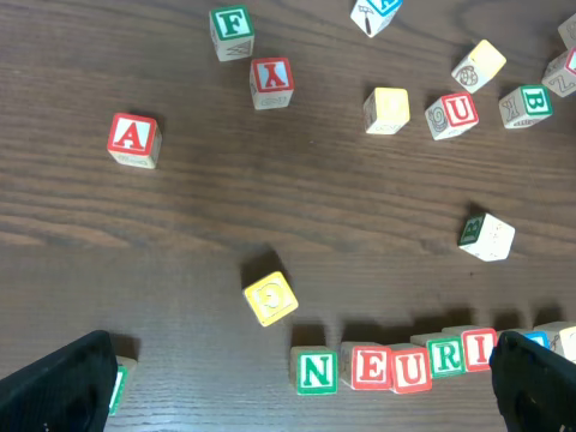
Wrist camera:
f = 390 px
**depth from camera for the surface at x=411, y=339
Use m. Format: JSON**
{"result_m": 0.321}

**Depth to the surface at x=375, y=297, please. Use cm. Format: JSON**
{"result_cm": 32.4}

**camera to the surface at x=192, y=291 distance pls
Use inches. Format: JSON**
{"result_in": 11.9}

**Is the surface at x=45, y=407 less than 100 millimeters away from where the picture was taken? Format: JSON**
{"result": true}

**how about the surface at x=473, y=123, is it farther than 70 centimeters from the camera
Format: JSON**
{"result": false}

